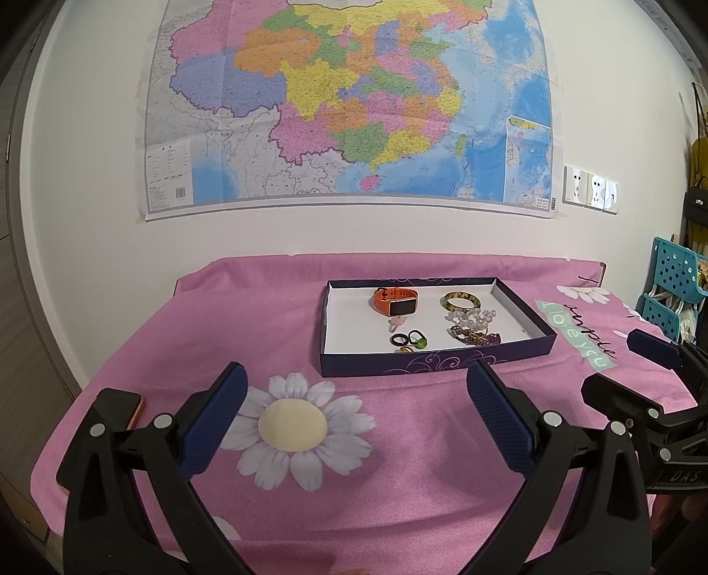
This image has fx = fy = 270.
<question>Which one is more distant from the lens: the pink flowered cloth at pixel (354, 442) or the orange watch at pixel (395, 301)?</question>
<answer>orange watch</answer>
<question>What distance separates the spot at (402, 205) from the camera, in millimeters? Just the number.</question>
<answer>490</answer>
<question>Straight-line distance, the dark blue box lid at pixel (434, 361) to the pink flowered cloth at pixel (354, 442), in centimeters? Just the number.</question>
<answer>12.3</answer>
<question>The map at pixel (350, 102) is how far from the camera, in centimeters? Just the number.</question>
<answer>40.6</answer>
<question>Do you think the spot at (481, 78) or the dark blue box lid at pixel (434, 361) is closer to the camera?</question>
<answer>dark blue box lid at pixel (434, 361)</answer>
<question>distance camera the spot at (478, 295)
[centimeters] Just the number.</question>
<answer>44.5</answer>
